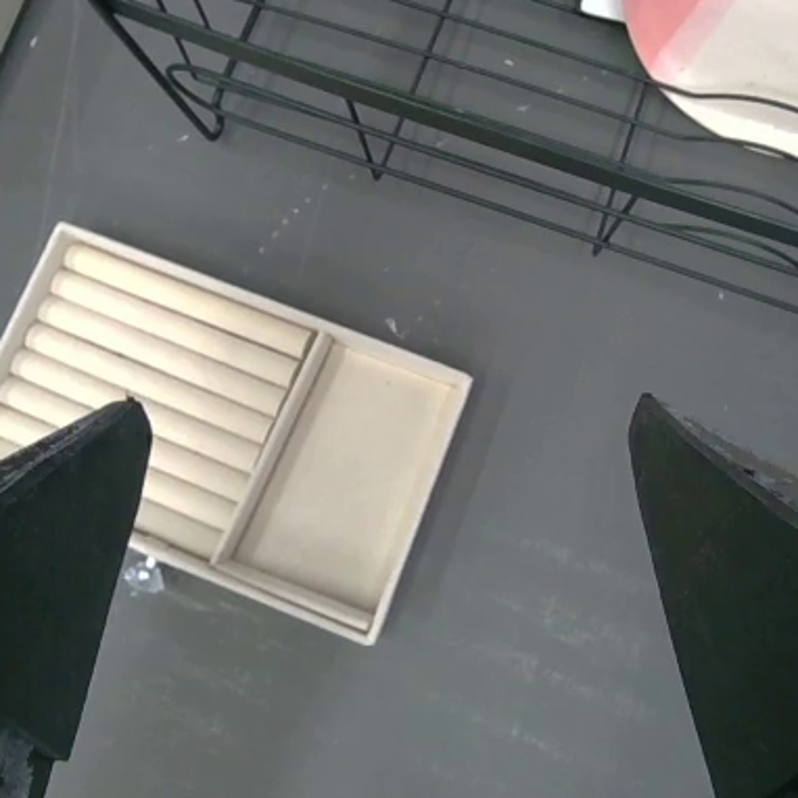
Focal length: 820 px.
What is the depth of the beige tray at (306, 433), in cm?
39.2
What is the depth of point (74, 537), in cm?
11.6
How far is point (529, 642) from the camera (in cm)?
39.4
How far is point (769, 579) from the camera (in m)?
0.10
